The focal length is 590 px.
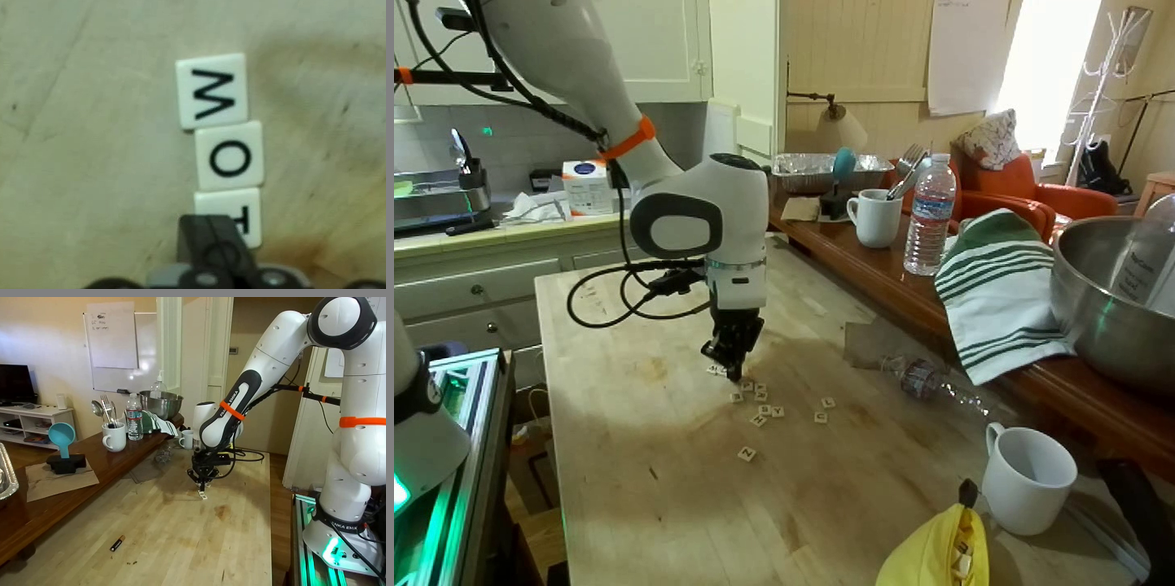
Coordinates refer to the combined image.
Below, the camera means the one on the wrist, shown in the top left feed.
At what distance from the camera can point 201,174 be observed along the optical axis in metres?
0.171

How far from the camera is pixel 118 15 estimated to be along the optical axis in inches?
6.22

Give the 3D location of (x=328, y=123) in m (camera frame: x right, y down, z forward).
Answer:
(0.037, -0.006, 0.174)

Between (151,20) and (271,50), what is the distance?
33 mm

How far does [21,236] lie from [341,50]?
4.08 inches

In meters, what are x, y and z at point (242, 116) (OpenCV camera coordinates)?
(0.013, -0.007, 0.168)

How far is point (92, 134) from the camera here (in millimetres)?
164

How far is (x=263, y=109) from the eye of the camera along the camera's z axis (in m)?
0.170

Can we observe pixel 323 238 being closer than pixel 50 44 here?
No

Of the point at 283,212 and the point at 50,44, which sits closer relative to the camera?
the point at 50,44

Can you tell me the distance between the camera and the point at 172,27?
161 mm

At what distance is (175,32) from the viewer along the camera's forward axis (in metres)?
0.161

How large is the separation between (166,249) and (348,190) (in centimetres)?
5.6

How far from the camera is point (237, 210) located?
0.570ft

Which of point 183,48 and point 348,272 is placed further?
point 348,272

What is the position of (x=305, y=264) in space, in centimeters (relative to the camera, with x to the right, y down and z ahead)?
(3.4, 3.7, 18.4)

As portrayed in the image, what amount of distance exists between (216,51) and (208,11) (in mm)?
11

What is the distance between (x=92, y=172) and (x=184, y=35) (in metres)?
0.045

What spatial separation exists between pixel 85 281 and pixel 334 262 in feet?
0.248

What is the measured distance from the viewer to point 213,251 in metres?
0.145

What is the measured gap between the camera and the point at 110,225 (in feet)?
0.562
